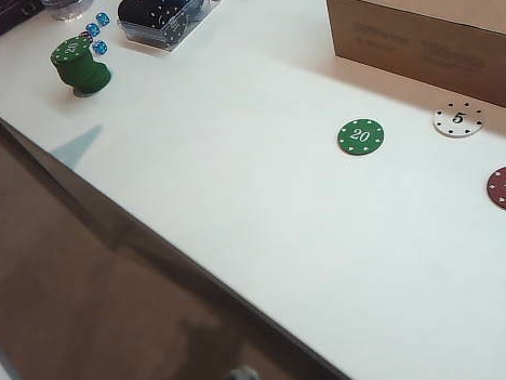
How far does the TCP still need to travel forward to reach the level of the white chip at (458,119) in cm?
30.8
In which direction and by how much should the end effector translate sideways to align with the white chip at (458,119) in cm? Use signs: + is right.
14.0
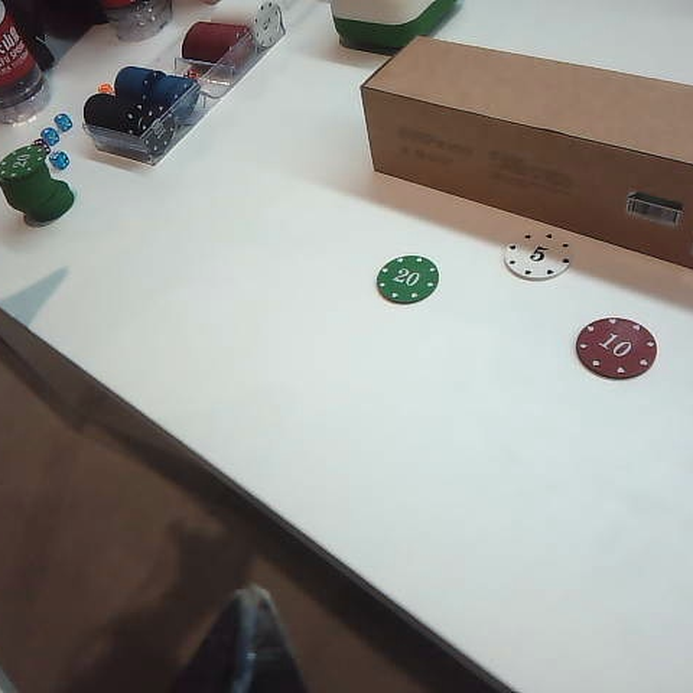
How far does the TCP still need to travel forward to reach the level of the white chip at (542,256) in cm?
30.7
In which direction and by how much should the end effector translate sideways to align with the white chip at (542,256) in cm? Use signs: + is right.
14.2
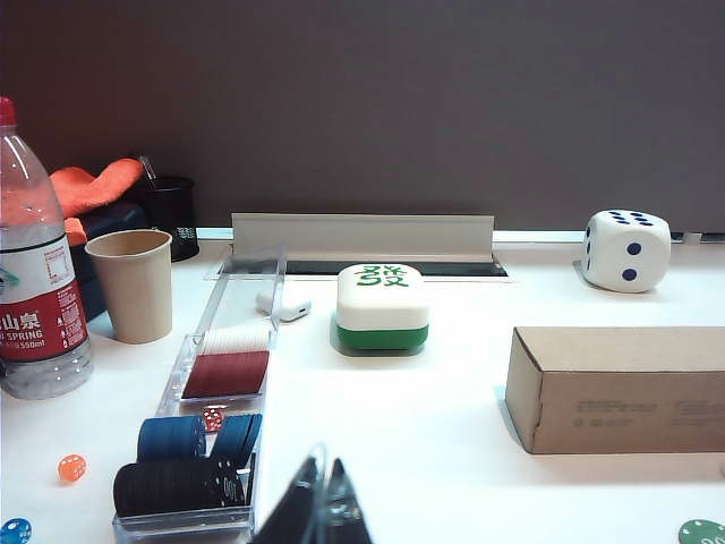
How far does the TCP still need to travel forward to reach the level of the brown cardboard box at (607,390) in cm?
20.1
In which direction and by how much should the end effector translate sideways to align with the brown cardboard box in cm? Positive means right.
16.5
